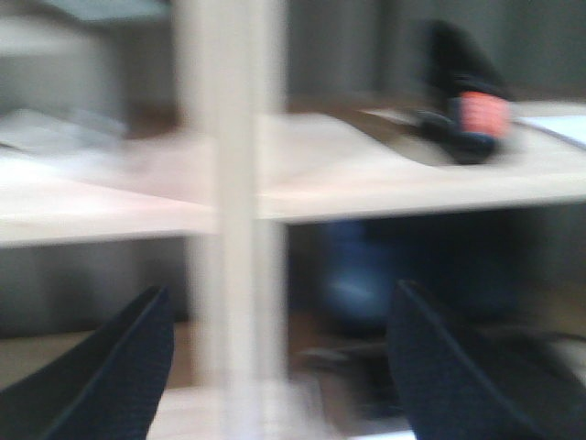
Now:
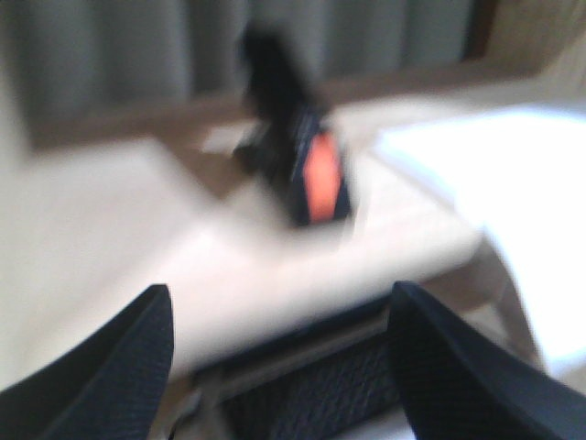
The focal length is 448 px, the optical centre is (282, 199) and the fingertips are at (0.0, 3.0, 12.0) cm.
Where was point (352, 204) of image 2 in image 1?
[511, 148]
